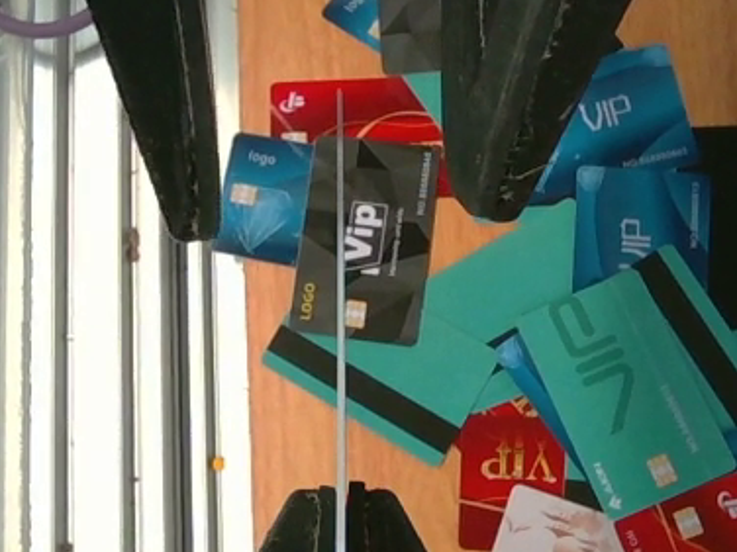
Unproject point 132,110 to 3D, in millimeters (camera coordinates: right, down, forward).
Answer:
(-23, -16, 74)

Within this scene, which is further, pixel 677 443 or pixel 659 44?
pixel 659 44

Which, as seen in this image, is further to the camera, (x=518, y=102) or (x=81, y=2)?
(x=81, y=2)

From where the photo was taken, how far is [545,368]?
0.310m

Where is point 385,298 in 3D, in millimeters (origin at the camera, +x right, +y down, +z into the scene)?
(7, 9, 321)

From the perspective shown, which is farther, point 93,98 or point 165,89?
point 93,98

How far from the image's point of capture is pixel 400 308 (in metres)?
0.320

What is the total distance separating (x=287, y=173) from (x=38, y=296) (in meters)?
0.121

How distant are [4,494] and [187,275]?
120 millimetres

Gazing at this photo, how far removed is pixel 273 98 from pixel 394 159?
60mm

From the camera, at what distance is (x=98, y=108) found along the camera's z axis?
33.7cm

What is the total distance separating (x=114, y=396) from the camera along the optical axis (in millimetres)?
323

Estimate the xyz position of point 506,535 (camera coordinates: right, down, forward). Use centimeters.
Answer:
(5.4, 10.2, 30.6)

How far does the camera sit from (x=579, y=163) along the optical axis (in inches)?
12.74

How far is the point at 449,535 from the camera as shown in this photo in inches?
12.25

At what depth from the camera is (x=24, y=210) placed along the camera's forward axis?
333 mm

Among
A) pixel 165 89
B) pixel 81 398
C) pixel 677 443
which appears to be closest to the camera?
pixel 165 89

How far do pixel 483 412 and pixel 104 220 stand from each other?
180 millimetres

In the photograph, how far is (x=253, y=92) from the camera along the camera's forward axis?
1.100 ft

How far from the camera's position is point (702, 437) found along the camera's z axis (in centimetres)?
30.3

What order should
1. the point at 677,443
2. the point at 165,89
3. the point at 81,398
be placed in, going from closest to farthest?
the point at 165,89 → the point at 677,443 → the point at 81,398

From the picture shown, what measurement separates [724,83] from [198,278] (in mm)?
237

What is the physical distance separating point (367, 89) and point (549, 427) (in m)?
0.160
